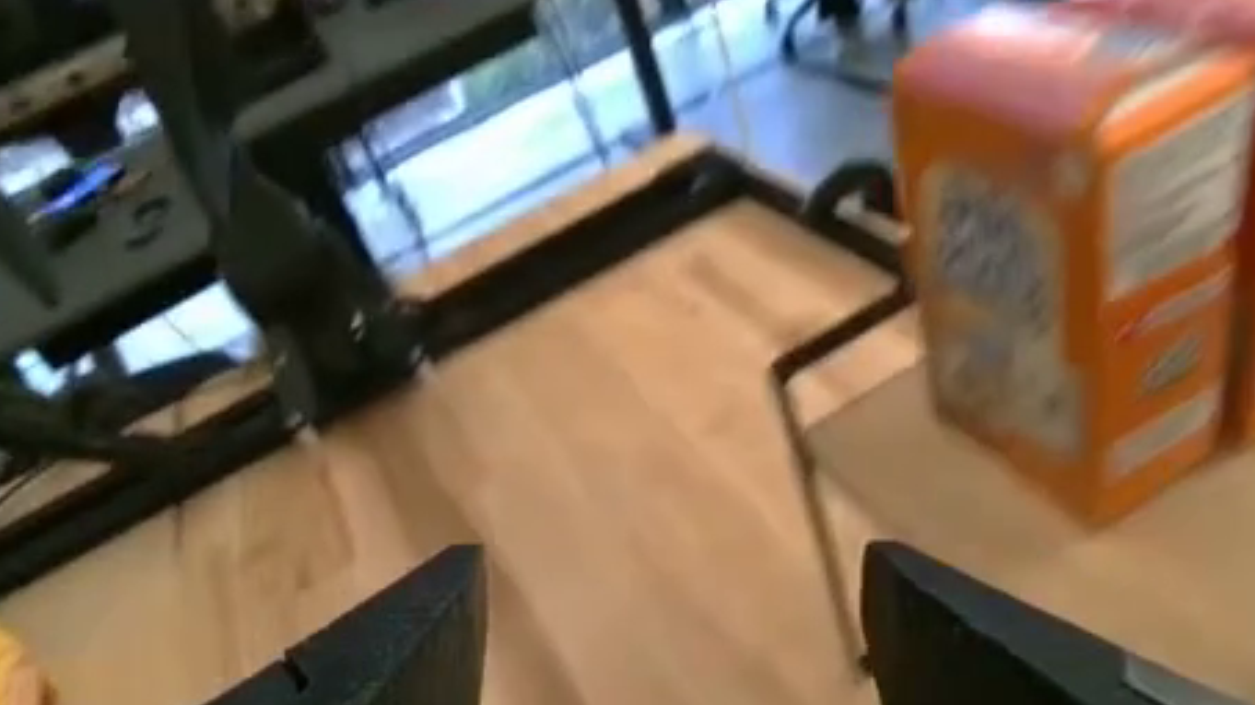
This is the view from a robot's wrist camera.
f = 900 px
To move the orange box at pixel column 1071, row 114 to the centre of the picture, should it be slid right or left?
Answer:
left
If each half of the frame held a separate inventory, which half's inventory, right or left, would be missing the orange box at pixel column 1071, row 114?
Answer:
left
